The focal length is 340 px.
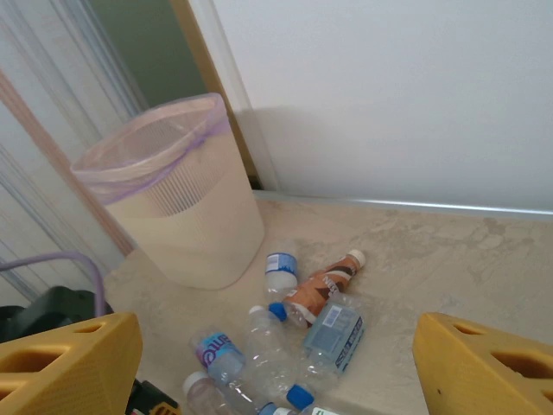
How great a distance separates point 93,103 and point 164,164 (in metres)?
0.489

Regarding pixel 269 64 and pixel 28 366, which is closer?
pixel 28 366

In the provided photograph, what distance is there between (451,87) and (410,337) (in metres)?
0.422

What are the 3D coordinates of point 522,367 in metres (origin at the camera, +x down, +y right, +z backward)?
(0.034, 0.052, -0.071)

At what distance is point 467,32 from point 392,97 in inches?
6.14

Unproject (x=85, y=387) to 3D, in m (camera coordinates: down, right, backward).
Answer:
(0.038, -0.039, -0.070)

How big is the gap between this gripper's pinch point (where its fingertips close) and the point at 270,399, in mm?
397

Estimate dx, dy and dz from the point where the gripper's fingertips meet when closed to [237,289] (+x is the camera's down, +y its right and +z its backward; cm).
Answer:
(12.6, -7.2, -55.5)

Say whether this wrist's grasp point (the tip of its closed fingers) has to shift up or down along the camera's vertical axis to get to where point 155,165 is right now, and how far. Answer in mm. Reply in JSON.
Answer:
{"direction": "up", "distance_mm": 91}

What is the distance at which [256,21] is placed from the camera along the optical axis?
0.690m

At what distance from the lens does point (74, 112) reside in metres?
0.801

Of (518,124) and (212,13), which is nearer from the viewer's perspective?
(518,124)

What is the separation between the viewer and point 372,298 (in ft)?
1.767

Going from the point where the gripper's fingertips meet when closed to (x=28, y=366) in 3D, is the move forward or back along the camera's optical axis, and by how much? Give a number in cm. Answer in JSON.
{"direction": "back", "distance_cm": 2.2}

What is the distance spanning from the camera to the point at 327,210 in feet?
2.479

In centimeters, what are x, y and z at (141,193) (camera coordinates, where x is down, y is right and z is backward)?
(-1.9, -20.1, -51.3)

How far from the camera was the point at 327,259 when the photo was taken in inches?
25.05

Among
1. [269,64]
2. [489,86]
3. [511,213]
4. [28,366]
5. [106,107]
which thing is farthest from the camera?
[106,107]

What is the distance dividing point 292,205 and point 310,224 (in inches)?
3.79

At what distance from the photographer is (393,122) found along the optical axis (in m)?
0.678

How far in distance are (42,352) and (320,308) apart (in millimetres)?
465

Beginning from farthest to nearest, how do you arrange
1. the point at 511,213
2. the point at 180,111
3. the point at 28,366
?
the point at 180,111
the point at 511,213
the point at 28,366

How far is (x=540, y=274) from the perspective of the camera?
48.2cm

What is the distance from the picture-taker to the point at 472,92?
0.574 metres

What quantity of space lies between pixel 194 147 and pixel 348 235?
1.121 ft

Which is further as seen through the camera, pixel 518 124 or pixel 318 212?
pixel 318 212

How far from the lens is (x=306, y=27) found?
64.7cm
